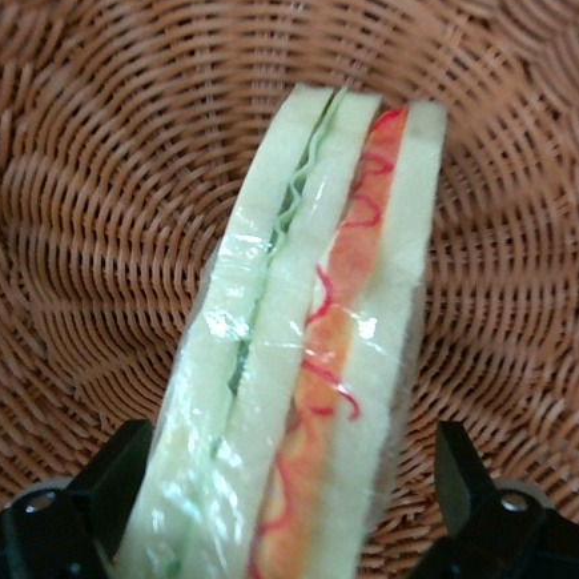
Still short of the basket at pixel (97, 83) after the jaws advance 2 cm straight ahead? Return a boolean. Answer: true
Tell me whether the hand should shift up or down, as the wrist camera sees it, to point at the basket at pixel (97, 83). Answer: up
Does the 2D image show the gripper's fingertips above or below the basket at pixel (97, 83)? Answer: below
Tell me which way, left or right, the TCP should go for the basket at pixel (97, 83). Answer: left
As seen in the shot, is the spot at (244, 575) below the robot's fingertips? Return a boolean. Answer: true
